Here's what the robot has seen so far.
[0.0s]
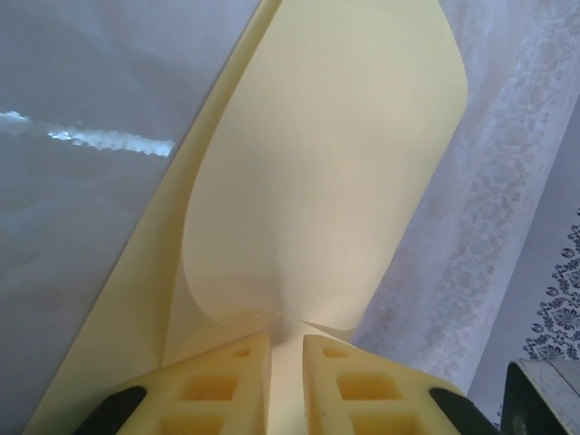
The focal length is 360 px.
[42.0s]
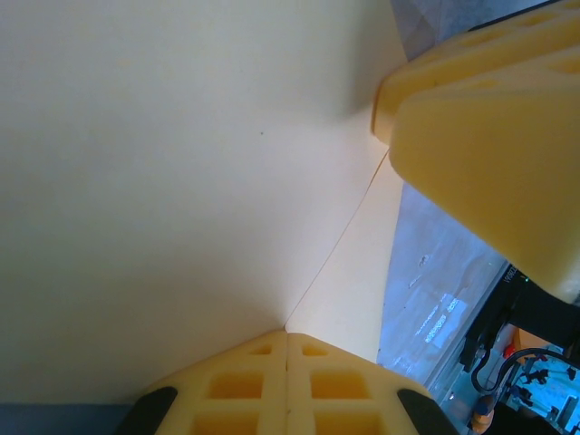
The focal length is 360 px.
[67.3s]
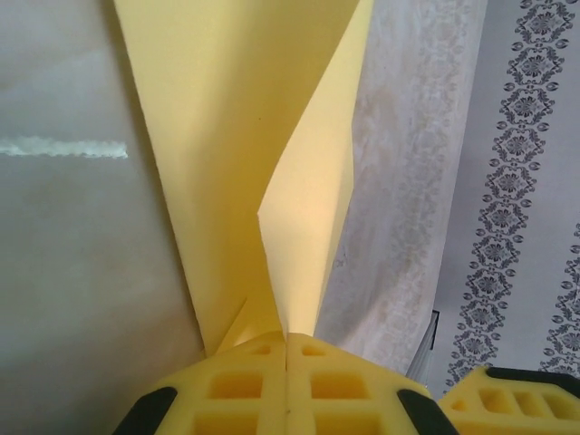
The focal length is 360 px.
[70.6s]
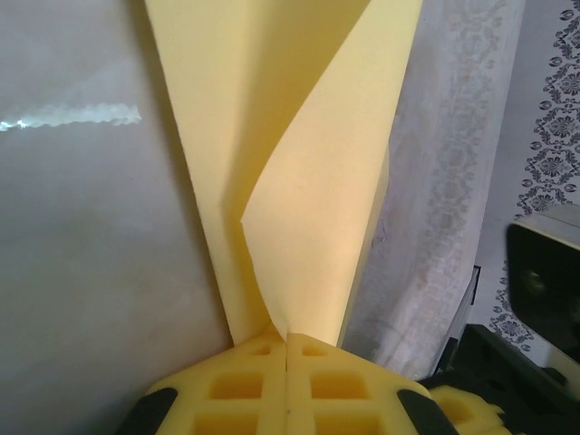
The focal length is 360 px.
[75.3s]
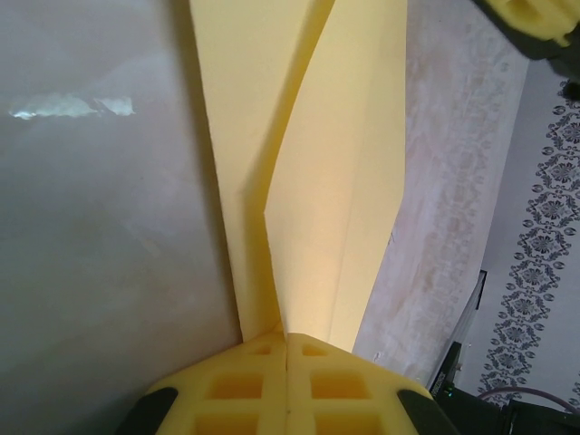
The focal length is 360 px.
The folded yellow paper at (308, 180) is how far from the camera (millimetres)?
Approximately 92mm
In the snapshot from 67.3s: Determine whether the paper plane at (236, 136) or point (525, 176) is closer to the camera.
The paper plane at (236, 136)
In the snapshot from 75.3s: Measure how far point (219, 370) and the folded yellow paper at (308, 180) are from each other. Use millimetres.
Approximately 49mm
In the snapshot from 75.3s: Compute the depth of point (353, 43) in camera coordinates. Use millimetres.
Approximately 95mm
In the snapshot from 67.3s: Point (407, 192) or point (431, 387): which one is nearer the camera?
Point (407, 192)
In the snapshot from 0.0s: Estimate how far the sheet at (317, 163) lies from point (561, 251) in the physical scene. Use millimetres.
Approximately 568mm
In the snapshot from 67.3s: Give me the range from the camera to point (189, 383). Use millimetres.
Approximately 65mm
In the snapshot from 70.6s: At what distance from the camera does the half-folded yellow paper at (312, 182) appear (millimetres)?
Approximately 89mm
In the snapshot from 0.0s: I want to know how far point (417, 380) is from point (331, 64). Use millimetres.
Approximately 69mm
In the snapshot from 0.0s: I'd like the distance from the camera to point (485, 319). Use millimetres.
Approximately 400mm
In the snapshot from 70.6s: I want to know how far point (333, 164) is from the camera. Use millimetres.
Approximately 93mm
